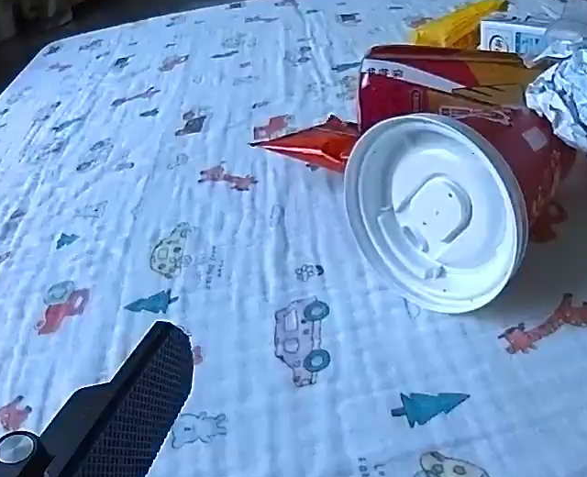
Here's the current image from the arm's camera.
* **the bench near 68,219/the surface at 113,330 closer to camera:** surface at 113,330
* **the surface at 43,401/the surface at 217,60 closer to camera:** surface at 43,401
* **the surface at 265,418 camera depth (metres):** 0.24
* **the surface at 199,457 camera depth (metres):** 0.23
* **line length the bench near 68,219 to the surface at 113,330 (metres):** 0.13
